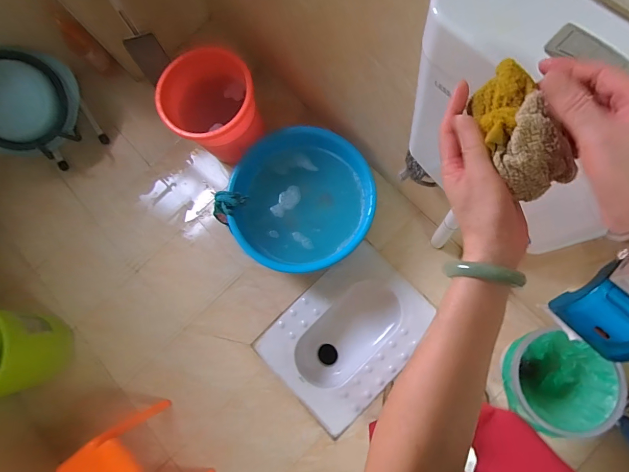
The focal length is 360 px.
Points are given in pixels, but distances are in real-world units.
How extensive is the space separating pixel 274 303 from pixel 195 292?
1.011ft

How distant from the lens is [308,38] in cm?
97.7

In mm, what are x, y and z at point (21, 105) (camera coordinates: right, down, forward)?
(-1074, -481, 1390)

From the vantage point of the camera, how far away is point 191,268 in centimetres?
139.7

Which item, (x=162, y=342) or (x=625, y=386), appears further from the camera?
(x=162, y=342)

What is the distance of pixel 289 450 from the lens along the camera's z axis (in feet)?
3.880

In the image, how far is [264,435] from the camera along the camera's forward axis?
1231 millimetres

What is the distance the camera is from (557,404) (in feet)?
3.098

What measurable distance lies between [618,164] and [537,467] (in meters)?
0.567

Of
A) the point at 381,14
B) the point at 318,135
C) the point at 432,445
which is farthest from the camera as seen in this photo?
the point at 318,135

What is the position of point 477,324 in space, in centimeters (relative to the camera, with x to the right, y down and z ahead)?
(13.3, 7.2, 28.5)

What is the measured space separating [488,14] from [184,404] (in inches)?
55.03

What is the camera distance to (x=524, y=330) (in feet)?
3.759

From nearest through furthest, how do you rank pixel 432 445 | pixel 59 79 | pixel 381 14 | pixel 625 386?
1. pixel 432 445
2. pixel 381 14
3. pixel 625 386
4. pixel 59 79

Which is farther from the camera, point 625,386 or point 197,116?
point 197,116

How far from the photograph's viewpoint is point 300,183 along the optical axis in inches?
50.14

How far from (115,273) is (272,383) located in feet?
2.387

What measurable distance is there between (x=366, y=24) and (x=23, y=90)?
1.348 metres

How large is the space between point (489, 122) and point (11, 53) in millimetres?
1674

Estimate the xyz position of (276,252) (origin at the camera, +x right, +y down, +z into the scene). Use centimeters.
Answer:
(-12.9, 5.7, 125.0)

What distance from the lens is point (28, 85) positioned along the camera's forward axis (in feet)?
4.536

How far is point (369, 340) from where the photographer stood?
133.5 centimetres

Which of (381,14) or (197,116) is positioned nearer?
(381,14)
